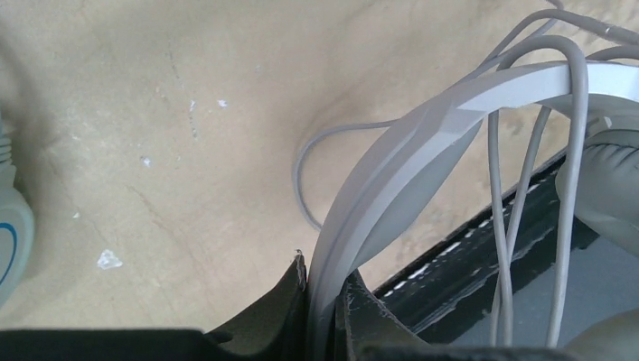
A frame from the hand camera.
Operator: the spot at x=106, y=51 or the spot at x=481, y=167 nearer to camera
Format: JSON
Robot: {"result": "spot at x=106, y=51"}
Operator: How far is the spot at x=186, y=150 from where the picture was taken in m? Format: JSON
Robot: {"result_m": 0.307}
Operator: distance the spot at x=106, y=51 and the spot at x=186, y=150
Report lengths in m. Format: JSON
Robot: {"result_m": 0.082}
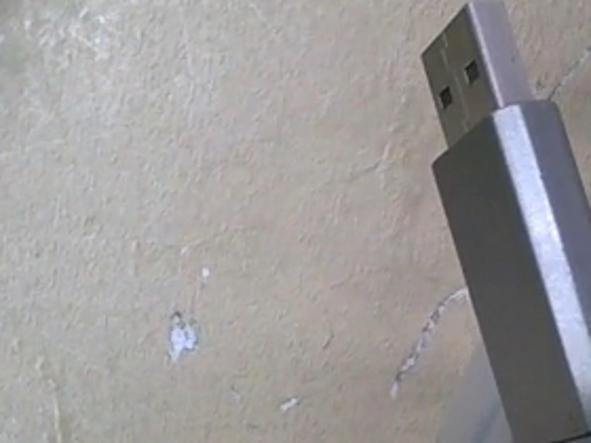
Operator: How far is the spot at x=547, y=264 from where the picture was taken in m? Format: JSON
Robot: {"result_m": 0.083}
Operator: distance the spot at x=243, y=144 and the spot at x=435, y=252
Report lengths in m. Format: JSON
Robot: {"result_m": 0.038}
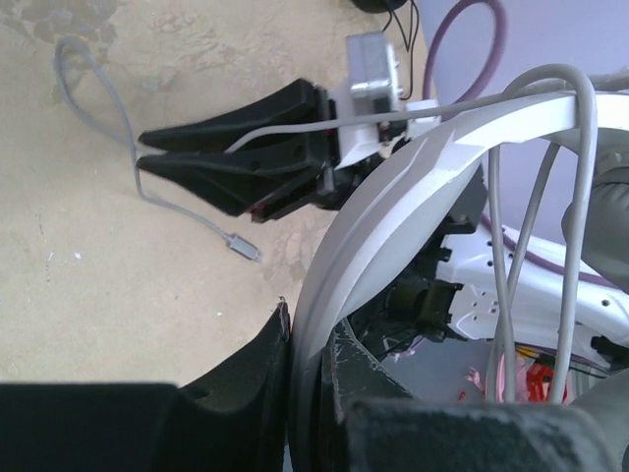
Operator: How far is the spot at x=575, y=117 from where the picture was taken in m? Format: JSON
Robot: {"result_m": 0.106}
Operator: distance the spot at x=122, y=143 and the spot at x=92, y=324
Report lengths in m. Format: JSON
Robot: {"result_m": 0.181}
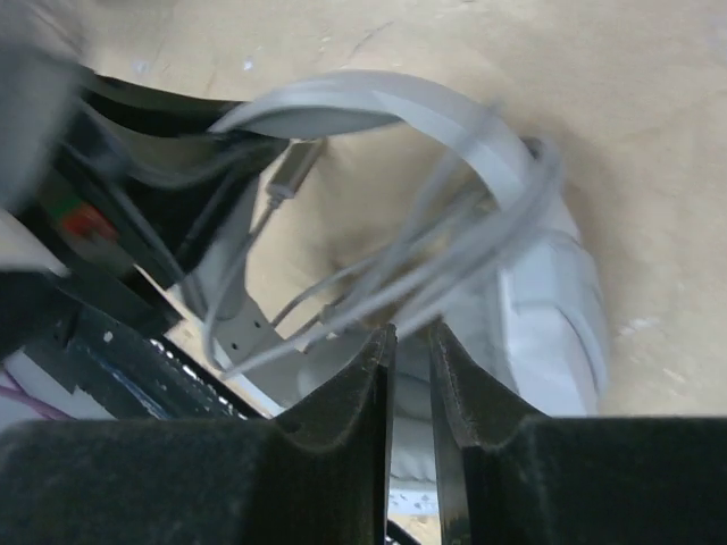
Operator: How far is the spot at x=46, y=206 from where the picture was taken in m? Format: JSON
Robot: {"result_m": 0.117}
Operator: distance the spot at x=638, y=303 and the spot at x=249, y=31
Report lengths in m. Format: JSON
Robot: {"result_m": 0.258}
